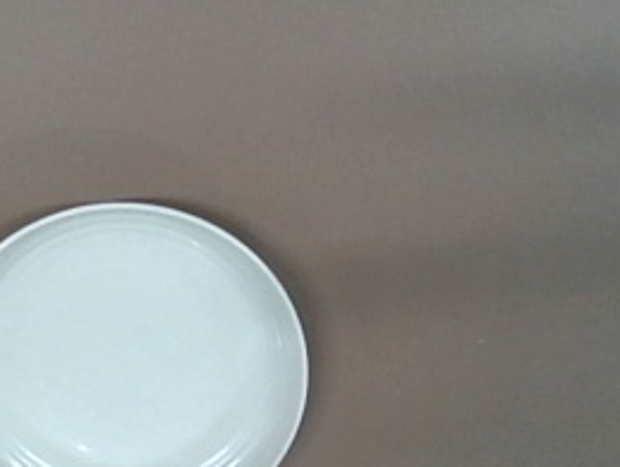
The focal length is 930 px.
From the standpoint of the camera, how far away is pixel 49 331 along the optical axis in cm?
49.0

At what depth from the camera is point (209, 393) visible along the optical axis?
20.20 inches

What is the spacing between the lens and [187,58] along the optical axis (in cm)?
46.3

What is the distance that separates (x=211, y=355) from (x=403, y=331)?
4.21 inches

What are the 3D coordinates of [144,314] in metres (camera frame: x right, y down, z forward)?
(-0.090, 0.044, 0.495)

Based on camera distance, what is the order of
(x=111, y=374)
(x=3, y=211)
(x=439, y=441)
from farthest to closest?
(x=439, y=441), (x=111, y=374), (x=3, y=211)

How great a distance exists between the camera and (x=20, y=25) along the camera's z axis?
1.461 feet

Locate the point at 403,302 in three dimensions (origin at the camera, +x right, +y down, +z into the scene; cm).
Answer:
(5.0, 3.8, 51.8)

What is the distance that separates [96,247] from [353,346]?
0.15 metres

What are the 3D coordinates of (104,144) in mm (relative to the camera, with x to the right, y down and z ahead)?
(-106, -45, 469)

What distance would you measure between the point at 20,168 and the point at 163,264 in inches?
3.55

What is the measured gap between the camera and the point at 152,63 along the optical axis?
461mm

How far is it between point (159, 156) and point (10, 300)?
11.1 cm

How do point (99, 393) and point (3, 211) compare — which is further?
point (99, 393)

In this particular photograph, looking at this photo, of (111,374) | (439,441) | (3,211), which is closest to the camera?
(3,211)

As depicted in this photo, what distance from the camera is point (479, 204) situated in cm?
50.8

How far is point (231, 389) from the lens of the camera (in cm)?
51.4

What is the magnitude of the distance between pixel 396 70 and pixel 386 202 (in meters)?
0.07

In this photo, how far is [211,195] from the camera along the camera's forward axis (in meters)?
0.48

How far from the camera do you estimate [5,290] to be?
18.82 inches

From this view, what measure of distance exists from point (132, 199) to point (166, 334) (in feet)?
0.25

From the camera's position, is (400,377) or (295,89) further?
(400,377)

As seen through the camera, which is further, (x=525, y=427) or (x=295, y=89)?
(x=525, y=427)
